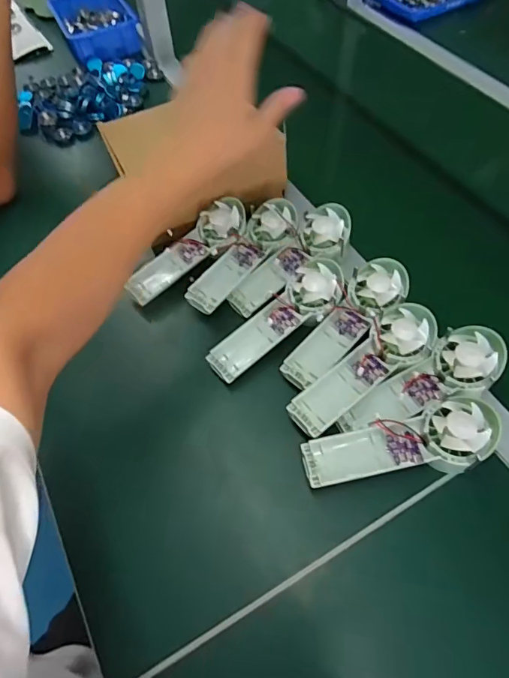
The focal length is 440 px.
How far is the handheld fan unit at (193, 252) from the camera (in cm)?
55.4
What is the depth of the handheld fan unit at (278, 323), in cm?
49.1
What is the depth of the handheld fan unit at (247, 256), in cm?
53.2
